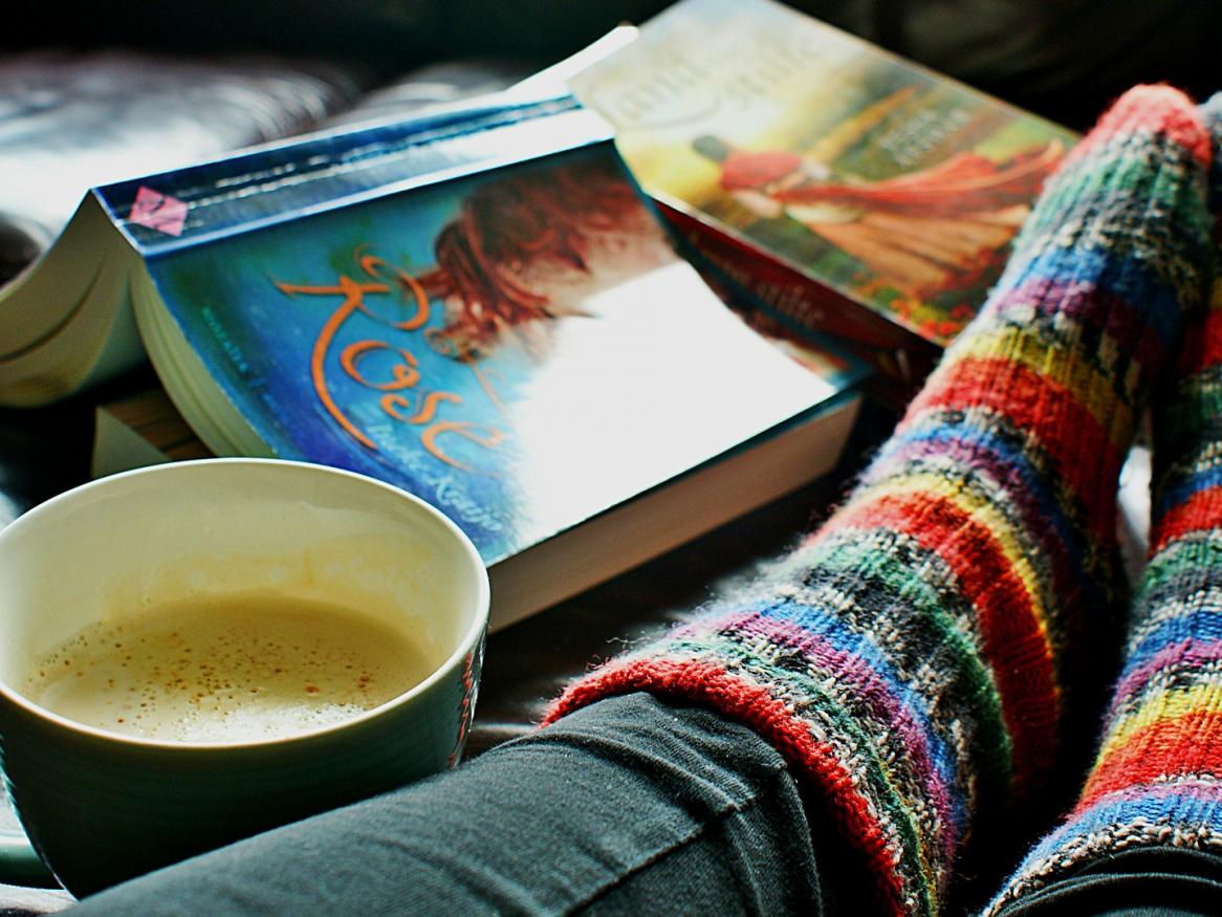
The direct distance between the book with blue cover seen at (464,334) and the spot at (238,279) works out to 0.062m.
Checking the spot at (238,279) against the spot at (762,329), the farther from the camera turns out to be the spot at (762,329).
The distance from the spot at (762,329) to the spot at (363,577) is 0.194m.
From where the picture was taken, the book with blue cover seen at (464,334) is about 0.470m away.
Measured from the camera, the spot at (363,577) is 0.361m away.
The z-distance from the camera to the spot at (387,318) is 0.461m.
